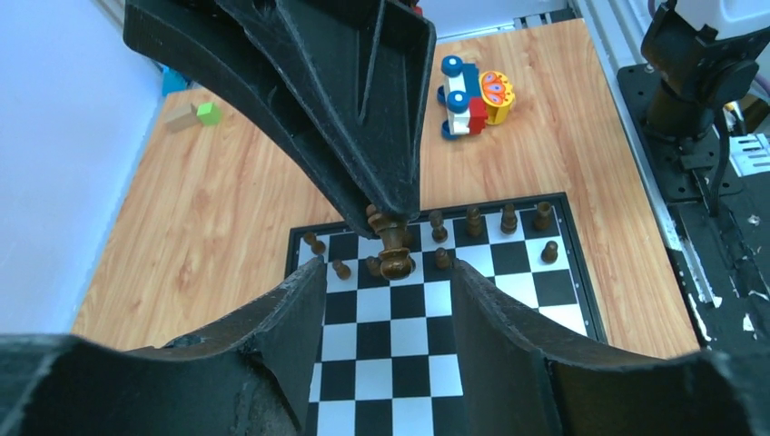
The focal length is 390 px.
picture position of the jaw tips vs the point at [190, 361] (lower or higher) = higher
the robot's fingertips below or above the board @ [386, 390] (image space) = above
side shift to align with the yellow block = 132 millimeters right
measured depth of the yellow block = 485 millimeters
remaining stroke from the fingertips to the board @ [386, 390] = 26 millimeters
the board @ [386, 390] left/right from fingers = 4 millimeters left
